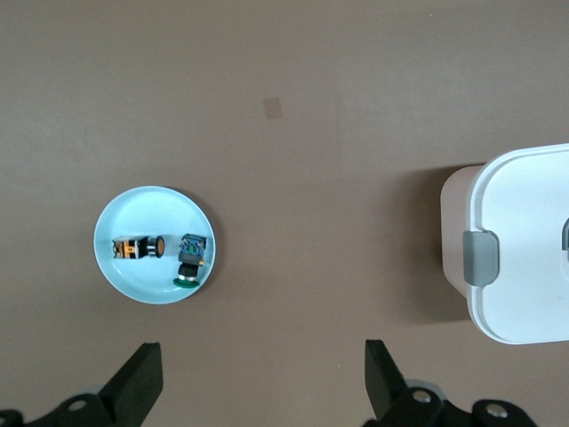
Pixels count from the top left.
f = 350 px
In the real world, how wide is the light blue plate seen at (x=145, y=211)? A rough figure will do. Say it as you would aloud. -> Nineteen centimetres.
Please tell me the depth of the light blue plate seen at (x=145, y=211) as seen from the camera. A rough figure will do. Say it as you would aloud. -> Fifty-three centimetres.
